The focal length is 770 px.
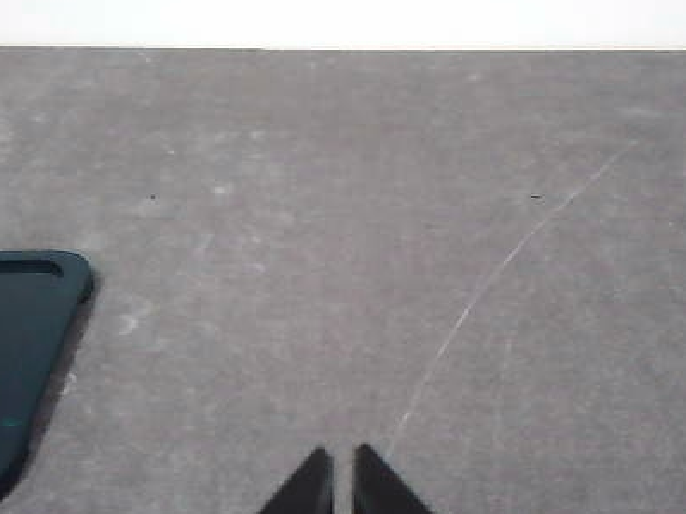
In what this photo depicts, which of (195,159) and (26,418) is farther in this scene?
(195,159)

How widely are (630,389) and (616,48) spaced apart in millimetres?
474

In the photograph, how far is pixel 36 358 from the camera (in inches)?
12.39

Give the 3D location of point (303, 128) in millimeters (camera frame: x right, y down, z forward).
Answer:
(-28, -90, 545)

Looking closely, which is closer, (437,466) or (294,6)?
(437,466)

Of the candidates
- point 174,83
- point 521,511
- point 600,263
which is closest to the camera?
point 521,511

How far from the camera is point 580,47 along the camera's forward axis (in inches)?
27.63

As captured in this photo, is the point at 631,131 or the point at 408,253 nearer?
the point at 408,253

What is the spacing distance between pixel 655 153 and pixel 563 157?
0.212 feet

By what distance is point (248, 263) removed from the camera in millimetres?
391

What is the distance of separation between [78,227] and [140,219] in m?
0.03

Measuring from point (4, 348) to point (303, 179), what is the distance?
0.21 metres

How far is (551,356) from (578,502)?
8.1cm

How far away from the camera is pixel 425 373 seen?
12.66 inches

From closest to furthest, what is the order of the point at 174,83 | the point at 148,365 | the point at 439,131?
the point at 148,365 < the point at 439,131 < the point at 174,83

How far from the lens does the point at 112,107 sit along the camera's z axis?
1.865 ft

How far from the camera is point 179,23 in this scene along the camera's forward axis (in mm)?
680

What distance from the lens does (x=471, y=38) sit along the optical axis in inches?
27.38

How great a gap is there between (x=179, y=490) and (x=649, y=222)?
0.997 feet

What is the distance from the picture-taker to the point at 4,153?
496mm

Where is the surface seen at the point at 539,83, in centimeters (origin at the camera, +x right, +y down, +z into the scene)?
(15.9, -14.1, 63.8)

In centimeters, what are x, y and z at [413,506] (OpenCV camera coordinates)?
(0.9, 3.2, 9.9)

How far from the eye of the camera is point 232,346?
0.33m
